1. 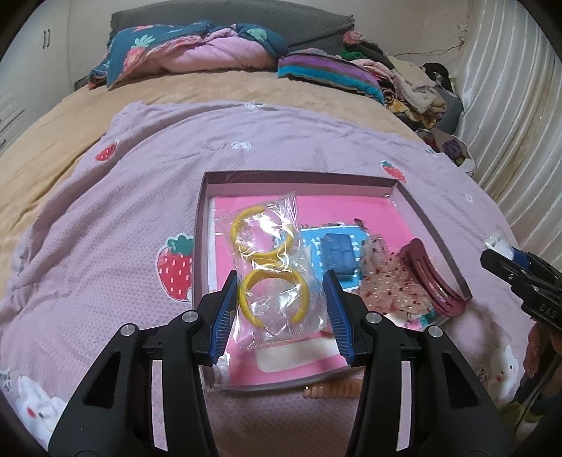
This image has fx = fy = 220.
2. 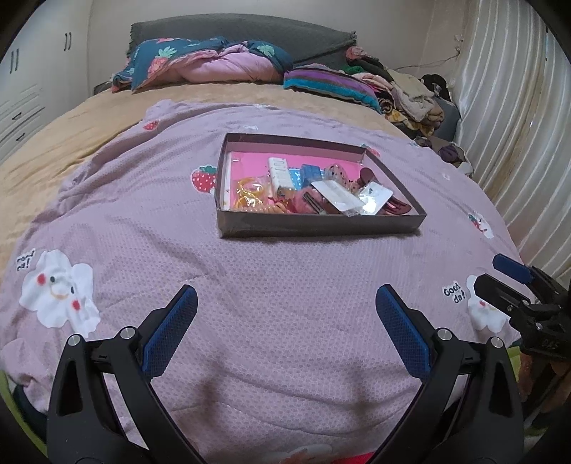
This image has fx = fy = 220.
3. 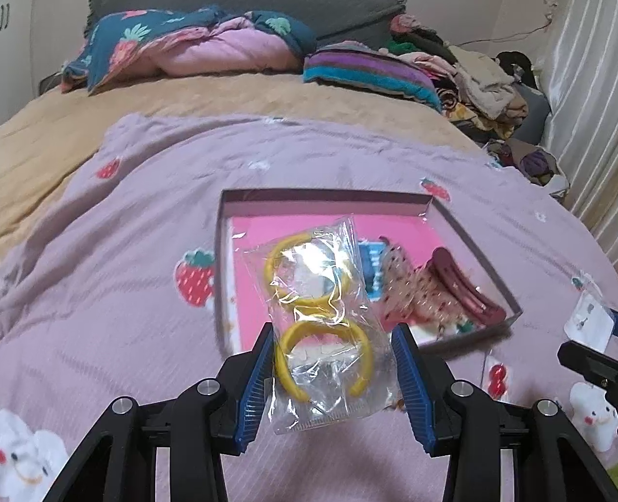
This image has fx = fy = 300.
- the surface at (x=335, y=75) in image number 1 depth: 88 cm
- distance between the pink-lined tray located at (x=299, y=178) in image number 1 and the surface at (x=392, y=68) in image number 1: 179 cm
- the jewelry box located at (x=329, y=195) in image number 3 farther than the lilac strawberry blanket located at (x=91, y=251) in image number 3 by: 11 cm
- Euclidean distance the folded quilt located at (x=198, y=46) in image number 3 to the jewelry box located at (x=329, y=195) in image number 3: 102 cm
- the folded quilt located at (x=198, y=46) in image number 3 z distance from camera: 92 cm
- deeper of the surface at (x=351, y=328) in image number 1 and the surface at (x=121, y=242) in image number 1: The surface at (x=121, y=242) in image number 1
